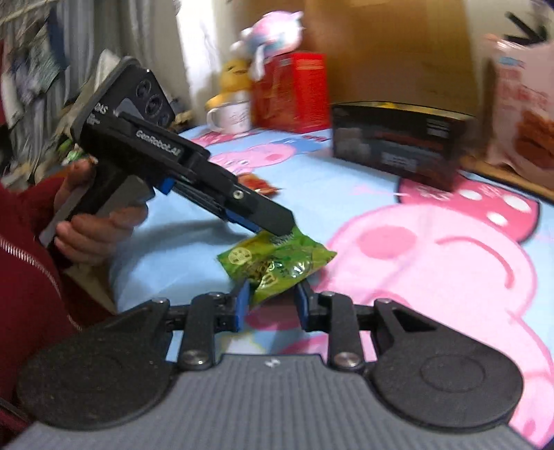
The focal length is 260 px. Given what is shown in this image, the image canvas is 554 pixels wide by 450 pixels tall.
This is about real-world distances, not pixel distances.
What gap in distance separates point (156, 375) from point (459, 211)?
10.50 inches

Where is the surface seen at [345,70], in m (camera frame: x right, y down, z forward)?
(0.177, -0.365, 0.518)

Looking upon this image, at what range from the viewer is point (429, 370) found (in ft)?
0.149

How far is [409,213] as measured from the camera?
217 millimetres

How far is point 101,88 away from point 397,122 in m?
0.299

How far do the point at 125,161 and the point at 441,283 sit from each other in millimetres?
224

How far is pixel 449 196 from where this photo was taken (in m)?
0.231

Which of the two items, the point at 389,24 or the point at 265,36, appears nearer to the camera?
the point at 389,24

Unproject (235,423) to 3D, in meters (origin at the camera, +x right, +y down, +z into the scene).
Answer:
(-0.007, 0.038, 0.038)

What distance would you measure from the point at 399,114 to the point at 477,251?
0.180m

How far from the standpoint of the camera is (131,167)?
0.498 ft

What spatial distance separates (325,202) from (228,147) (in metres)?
0.329

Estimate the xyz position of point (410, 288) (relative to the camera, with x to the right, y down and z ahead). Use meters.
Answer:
(0.090, 0.041, 0.146)

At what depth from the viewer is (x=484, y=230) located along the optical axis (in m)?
0.172

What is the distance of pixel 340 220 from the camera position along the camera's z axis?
0.738 feet

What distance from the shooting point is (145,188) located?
0.164 meters

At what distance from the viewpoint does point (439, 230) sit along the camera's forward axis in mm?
186

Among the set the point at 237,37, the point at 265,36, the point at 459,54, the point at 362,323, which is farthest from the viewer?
the point at 237,37

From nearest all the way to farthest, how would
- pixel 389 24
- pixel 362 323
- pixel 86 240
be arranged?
pixel 362 323
pixel 86 240
pixel 389 24

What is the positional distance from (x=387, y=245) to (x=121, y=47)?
208.3 centimetres

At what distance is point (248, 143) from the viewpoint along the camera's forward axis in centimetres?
52.9

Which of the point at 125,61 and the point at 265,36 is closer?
the point at 125,61

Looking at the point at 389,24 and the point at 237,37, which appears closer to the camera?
the point at 389,24
